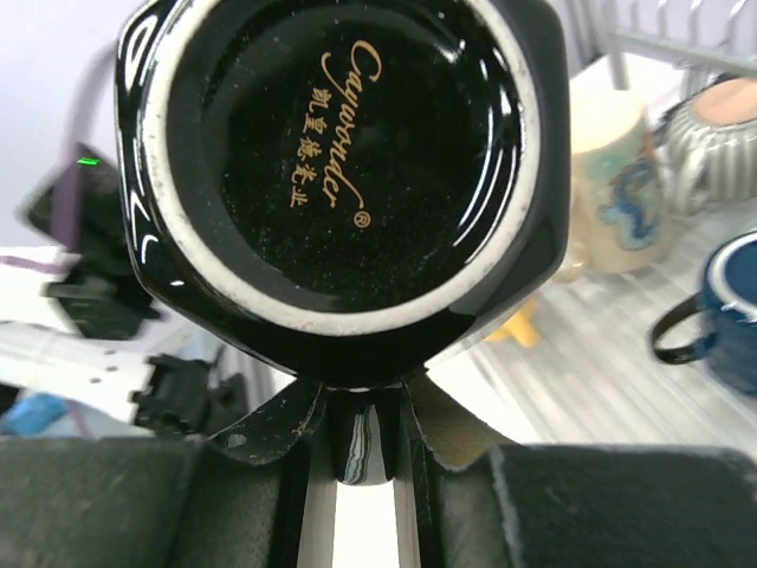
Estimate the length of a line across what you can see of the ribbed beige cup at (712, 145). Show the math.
Physical size: about 9.7 cm
Edges: (712, 86), (712, 200)
Apparent size = 200 - 86 = 114 px
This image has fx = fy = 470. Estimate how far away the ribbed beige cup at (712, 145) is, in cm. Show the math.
Depth = focal length * physical size / apparent size = 470 * 9.7 / 114 = 40.0 cm
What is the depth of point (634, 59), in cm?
67.6
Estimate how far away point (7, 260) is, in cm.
37.7
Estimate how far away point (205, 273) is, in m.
0.082
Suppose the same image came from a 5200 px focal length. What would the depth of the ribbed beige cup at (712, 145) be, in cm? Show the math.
Depth = focal length * physical size / apparent size = 5200 * 9.7 / 114 = 442.5 cm
